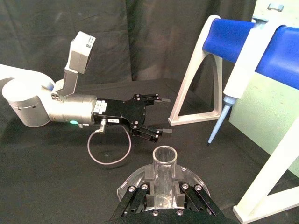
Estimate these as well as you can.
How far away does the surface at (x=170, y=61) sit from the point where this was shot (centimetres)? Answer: 79.3 centimeters
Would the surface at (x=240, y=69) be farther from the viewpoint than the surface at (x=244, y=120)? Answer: no
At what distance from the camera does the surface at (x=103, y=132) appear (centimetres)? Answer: 32.4 centimeters
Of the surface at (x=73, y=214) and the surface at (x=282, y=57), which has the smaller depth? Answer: the surface at (x=282, y=57)
